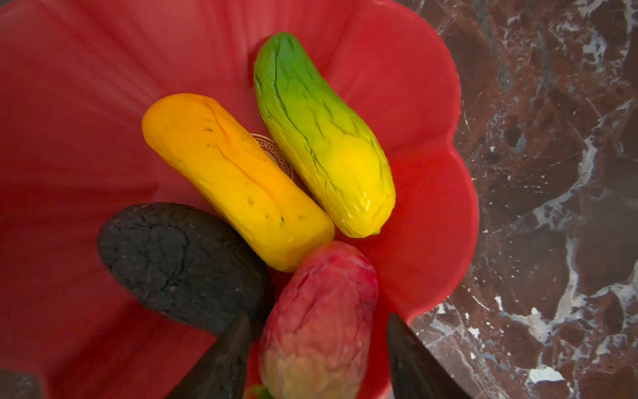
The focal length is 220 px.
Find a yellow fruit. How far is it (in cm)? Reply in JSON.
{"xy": [193, 133], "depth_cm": 11.4}
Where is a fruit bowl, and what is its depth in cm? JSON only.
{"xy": [94, 57], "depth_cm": 12.4}
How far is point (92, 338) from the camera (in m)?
0.107
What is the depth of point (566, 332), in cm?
17.0
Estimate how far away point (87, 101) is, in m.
0.126
